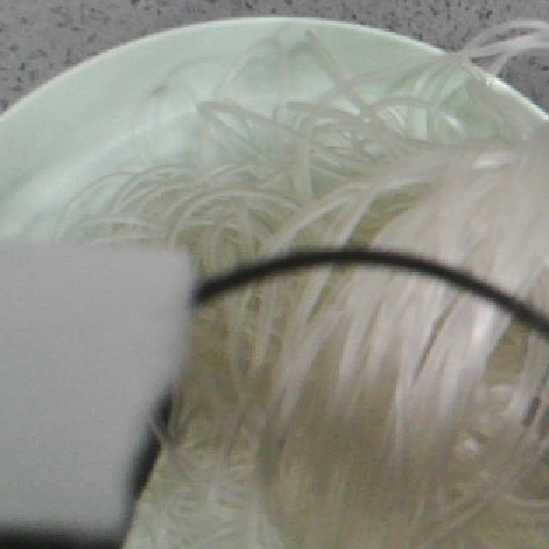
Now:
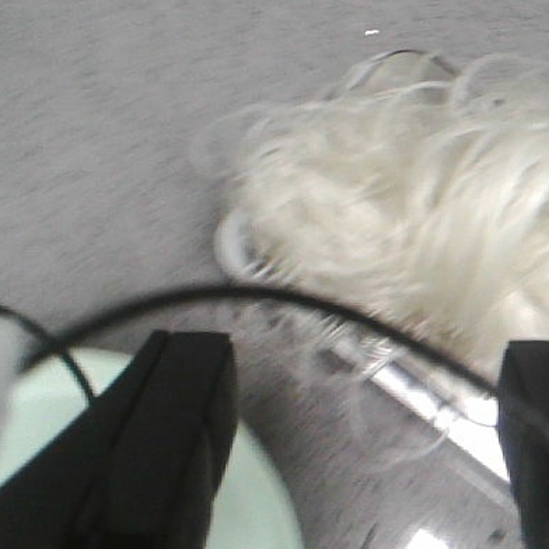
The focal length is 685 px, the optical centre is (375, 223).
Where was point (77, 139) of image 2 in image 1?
out of view
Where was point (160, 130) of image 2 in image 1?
out of view
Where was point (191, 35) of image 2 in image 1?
out of view
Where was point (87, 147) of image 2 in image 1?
out of view
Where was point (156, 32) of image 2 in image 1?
out of view
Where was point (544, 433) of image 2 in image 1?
on the gripper
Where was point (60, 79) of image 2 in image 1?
out of view
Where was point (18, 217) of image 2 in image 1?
out of view
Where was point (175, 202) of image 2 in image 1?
out of view
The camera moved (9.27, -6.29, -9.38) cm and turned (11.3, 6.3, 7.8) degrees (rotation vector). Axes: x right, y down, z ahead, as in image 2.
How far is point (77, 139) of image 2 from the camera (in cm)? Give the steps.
Same point in image 1: out of view, so can't triangulate
Depth by eye ≈ 32.7 cm
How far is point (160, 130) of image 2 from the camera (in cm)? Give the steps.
Same point in image 1: out of view, so can't triangulate
Depth by eye ≈ 33.6 cm
